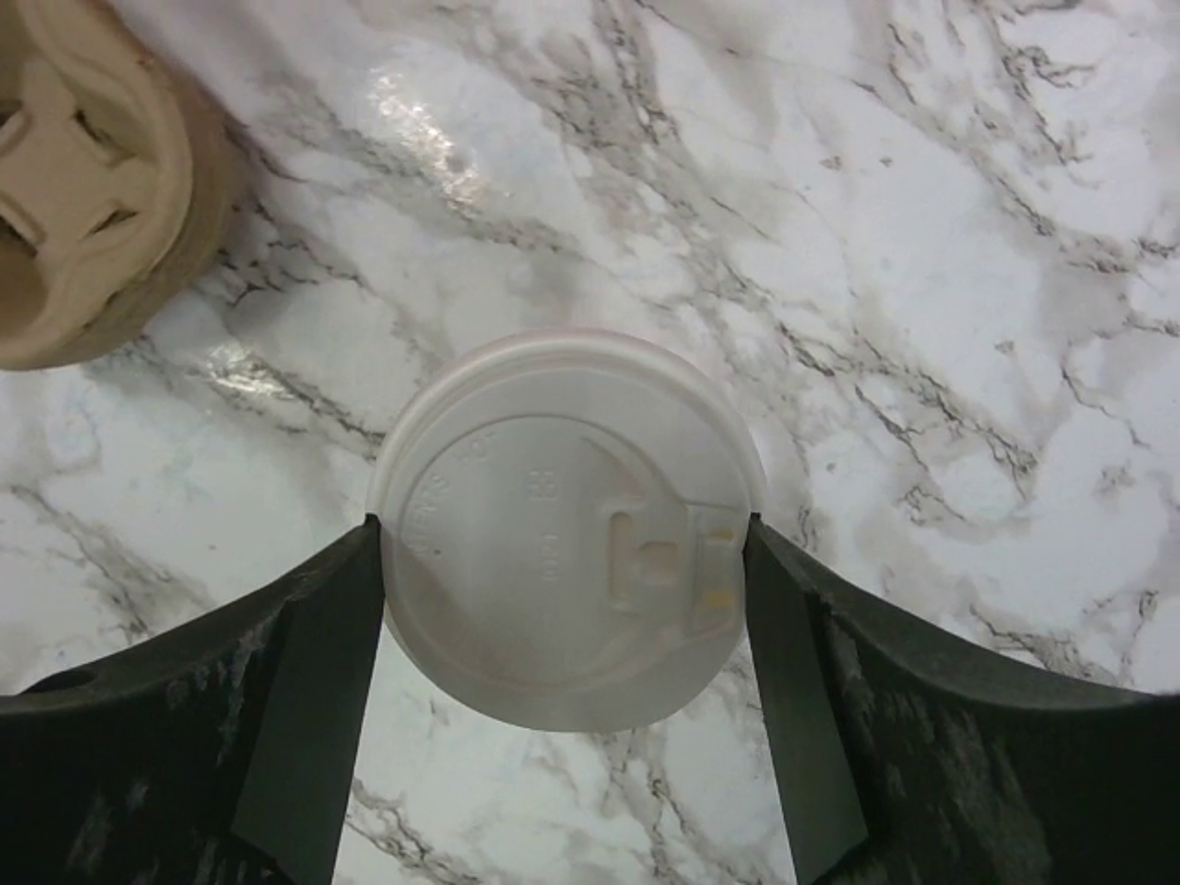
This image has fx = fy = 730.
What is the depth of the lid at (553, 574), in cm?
15.8
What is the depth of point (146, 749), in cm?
6.7
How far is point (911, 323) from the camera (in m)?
0.29
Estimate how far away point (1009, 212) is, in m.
0.28
